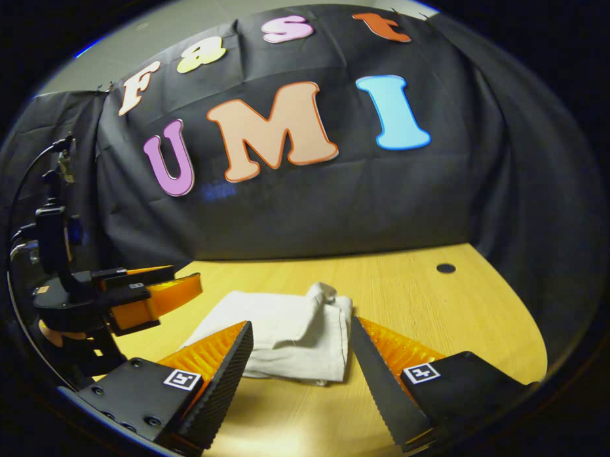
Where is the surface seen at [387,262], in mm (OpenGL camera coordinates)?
(245, -113, -580)

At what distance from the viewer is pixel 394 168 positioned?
0.542 metres

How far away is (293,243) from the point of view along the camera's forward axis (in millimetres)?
723

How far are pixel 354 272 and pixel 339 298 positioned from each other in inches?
7.16

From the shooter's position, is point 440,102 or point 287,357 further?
point 440,102

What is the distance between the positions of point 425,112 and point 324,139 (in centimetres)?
33.0

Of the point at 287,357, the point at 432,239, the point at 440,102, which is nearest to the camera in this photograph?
the point at 287,357

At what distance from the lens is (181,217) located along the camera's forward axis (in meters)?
0.758

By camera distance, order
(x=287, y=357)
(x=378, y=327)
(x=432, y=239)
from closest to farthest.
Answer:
(x=378, y=327) → (x=287, y=357) → (x=432, y=239)

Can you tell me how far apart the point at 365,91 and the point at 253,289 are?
74.7 cm

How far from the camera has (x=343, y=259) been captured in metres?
0.668

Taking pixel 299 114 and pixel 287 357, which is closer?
pixel 287 357

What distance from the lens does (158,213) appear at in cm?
75.4

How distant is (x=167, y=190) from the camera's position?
27.56 inches

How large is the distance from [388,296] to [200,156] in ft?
2.479

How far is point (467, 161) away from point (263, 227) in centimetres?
72.5

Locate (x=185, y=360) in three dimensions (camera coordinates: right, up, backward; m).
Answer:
(-0.064, -0.080, -0.078)

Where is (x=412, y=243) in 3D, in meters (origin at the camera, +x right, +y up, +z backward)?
(0.351, -0.051, -0.619)

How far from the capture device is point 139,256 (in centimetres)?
89.0

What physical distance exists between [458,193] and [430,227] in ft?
0.516

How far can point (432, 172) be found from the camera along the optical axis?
0.513m

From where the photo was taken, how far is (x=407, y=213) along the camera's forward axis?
58.6 cm
